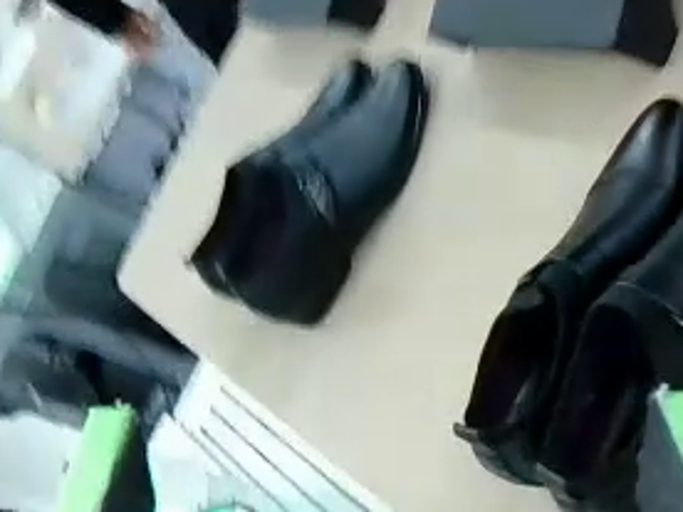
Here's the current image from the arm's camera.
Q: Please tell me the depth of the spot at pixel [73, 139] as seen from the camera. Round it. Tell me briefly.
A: Somewhere near 2.0 meters.
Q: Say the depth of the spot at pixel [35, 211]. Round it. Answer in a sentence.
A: It's 2.0 meters away.
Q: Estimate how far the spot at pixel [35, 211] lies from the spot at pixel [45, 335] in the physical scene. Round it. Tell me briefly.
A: About 0.3 meters, straight-line.
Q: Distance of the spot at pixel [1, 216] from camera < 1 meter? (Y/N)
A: N
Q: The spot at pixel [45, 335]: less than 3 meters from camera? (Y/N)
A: Y
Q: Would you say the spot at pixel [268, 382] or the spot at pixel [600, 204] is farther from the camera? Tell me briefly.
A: The spot at pixel [268, 382], I'd say.
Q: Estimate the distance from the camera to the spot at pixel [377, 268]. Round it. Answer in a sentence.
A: It's 0.8 meters away.
